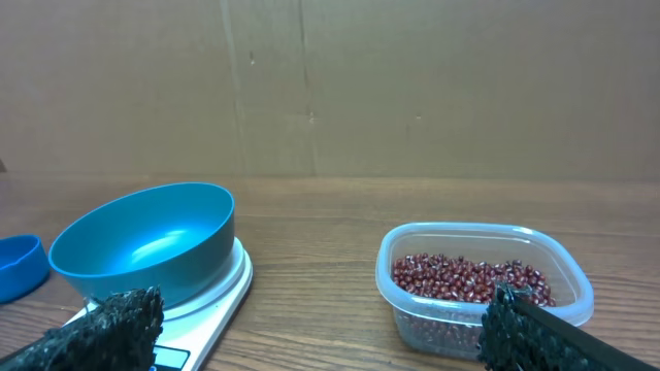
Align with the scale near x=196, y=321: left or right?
left
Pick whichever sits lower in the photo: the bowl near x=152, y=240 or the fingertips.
the fingertips
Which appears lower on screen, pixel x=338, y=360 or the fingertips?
pixel x=338, y=360
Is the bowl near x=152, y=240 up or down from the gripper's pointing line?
down
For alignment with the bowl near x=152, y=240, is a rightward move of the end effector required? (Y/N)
N
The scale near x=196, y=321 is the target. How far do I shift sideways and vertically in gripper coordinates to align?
left: 12.4 cm, then down: 17.7 cm
